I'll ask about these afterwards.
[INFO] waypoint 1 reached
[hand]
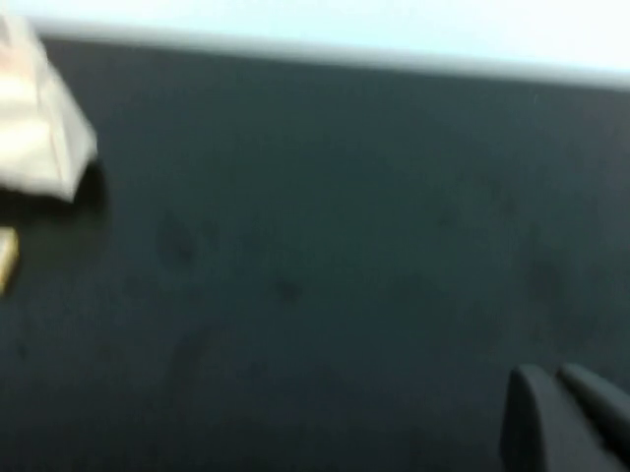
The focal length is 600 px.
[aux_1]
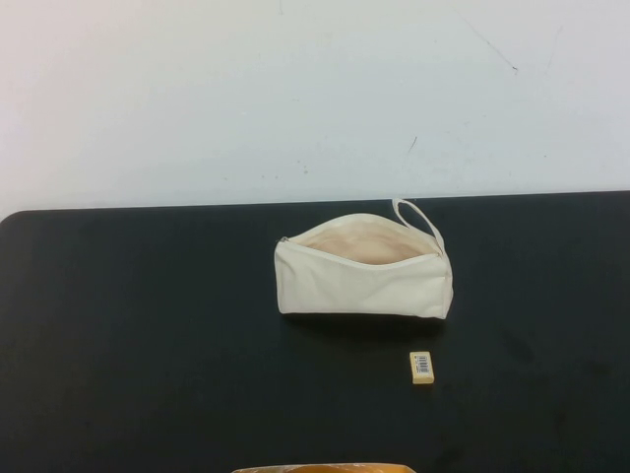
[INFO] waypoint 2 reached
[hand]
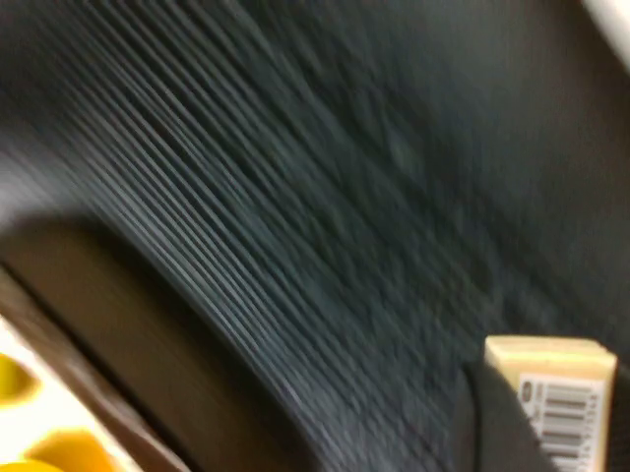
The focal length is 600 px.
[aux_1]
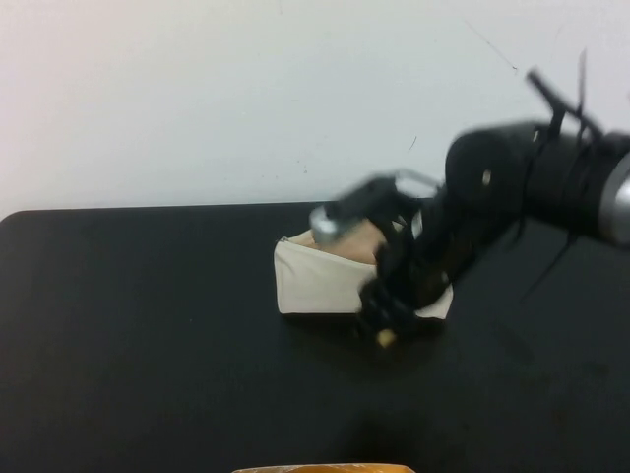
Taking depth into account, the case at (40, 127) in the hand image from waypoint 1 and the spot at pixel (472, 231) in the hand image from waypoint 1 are 33 cm apart.
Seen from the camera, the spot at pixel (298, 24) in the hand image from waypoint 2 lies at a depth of 24 cm.
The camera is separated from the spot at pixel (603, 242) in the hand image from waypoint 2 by 23 cm.
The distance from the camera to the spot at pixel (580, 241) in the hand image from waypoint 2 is 23 cm.
